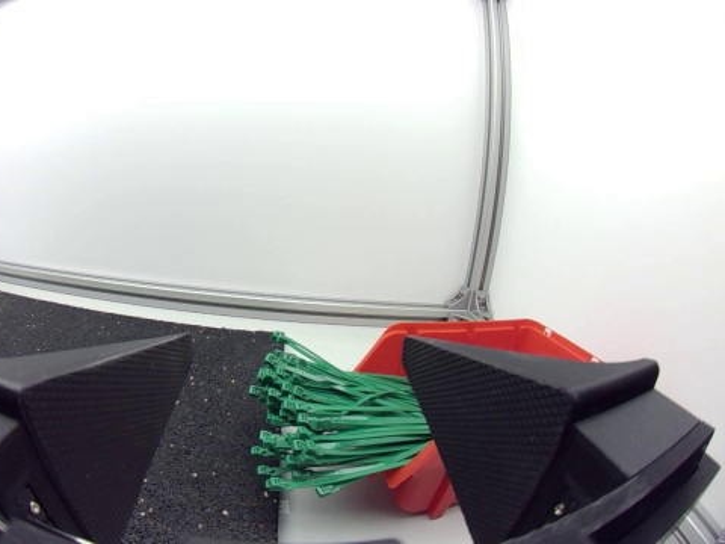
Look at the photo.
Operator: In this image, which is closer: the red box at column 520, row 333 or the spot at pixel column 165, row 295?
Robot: the red box at column 520, row 333
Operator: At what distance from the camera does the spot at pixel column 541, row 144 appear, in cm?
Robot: 49.7 cm
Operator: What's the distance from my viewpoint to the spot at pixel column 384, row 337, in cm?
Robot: 32.4 cm
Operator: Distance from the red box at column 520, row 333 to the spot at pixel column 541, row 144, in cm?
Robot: 33.0 cm
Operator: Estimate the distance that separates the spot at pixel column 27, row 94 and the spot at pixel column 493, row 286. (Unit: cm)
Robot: 108.9 cm
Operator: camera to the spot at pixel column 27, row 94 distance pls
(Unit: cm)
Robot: 39.7 cm
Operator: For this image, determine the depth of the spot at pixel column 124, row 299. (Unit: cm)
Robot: 52.7 cm
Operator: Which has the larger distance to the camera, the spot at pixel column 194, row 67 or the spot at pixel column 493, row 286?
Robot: the spot at pixel column 493, row 286
